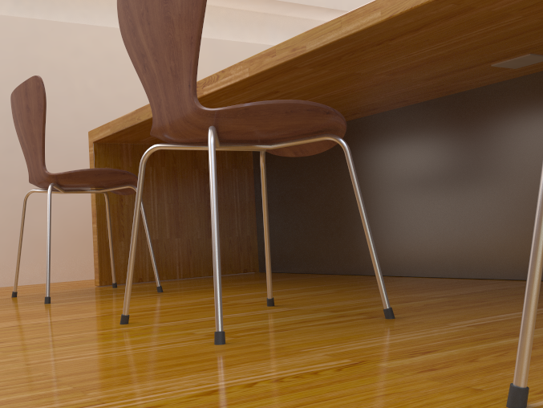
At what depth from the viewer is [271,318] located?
1424mm

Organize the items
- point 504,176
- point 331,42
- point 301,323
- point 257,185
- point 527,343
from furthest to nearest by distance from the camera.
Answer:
point 257,185 > point 504,176 > point 331,42 > point 301,323 > point 527,343

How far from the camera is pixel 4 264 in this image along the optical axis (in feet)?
10.2

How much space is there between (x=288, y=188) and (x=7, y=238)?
126 centimetres

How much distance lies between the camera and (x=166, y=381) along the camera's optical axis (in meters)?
0.85

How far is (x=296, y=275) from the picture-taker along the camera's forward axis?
273cm

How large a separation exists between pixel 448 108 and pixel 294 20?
2.32 m

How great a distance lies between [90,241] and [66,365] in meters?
2.37

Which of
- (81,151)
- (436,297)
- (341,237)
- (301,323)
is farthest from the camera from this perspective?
(81,151)

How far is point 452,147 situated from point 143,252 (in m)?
1.30

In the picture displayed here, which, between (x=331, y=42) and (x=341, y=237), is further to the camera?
(x=341, y=237)

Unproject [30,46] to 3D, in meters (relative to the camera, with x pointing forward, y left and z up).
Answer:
(3.22, 1.10, 0.72)

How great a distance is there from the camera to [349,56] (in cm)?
161

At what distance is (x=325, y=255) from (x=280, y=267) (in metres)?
0.32

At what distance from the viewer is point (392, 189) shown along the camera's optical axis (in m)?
2.40

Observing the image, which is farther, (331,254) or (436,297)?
(331,254)

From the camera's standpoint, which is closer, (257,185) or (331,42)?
(331,42)

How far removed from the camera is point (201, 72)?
369 centimetres

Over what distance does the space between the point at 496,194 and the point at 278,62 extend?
794 mm

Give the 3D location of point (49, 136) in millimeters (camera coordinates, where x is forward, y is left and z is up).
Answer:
(3236, 1017, 306)

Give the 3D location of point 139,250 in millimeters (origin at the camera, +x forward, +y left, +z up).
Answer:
(2825, 523, -187)

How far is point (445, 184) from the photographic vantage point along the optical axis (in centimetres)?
220

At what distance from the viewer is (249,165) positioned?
3127 millimetres
